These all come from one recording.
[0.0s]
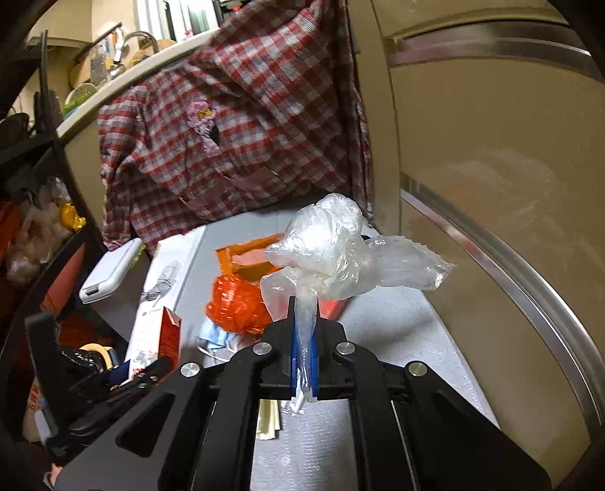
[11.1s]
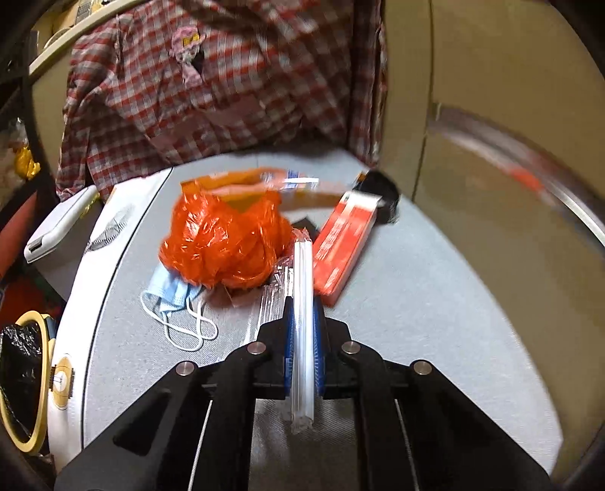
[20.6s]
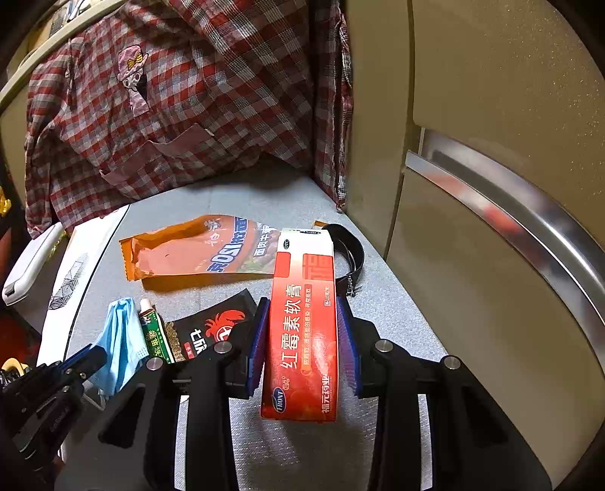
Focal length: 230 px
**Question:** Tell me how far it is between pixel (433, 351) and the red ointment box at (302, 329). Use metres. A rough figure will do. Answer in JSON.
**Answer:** {"estimate_m": 0.12}

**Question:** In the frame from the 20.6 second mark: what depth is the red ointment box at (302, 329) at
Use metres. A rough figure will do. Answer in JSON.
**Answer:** {"estimate_m": 0.11}

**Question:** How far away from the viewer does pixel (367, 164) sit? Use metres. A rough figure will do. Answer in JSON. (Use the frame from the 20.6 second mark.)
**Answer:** {"estimate_m": 0.22}

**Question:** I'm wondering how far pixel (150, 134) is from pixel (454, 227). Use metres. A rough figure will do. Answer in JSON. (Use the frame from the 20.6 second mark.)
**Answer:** {"estimate_m": 0.47}

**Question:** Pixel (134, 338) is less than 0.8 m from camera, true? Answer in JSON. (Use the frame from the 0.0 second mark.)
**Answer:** {"estimate": true}

